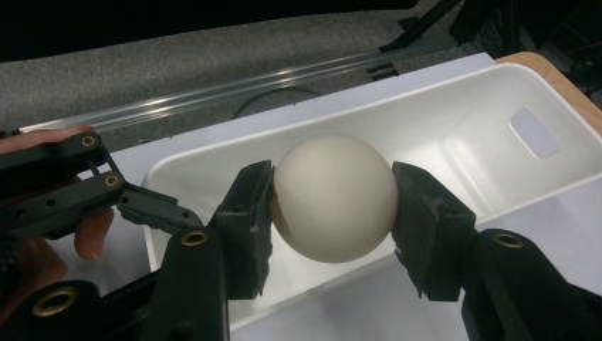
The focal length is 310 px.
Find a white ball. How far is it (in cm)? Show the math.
Location: (334, 198)
Endpoints: (275, 191), (396, 206)
Apparent size = √((396 - 275)² + (206 - 191)²) = 122 px
True size ≈ 3.6 cm
Depth = focal length × true size / apparent size = 310 × 3.6 / 122 = 9.1 cm
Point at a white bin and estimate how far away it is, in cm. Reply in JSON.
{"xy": [489, 135], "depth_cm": 26.7}
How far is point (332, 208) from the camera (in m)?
0.085
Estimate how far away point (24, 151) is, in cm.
13.0
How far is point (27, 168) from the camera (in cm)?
13.1
